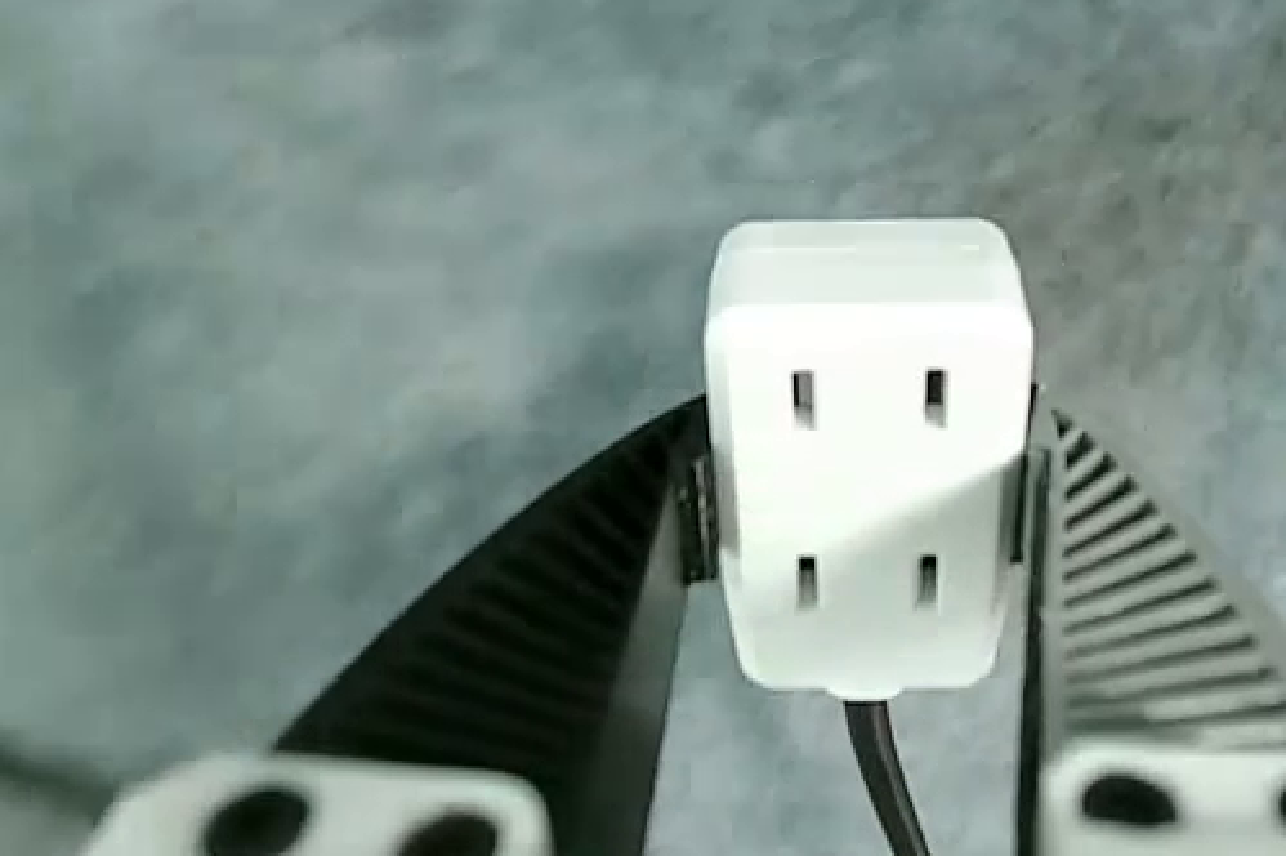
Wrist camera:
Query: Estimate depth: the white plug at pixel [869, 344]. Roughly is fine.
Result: Around 11 centimeters.
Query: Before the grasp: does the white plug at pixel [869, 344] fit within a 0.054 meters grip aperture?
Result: Yes
